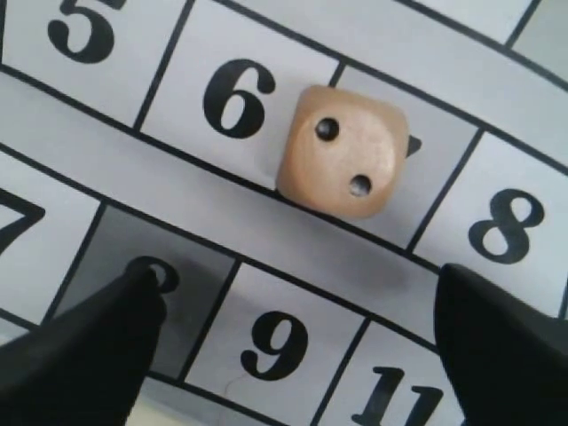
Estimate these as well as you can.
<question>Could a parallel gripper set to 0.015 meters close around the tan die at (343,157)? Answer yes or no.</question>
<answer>no</answer>
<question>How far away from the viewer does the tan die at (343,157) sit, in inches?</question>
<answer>4.2 inches or so.</answer>
